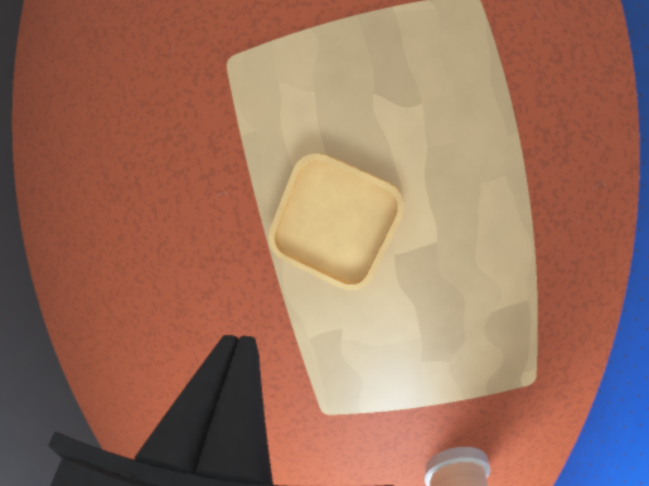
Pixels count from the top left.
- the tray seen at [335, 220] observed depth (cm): 31.7
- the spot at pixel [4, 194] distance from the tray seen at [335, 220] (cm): 60.6
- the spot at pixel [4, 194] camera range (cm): 41.4
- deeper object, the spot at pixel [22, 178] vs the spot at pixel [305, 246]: spot at pixel [22, 178]
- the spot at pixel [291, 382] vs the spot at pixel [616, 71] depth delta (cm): 16.9
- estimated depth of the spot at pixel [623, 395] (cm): 41.5
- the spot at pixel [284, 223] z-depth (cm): 32.9
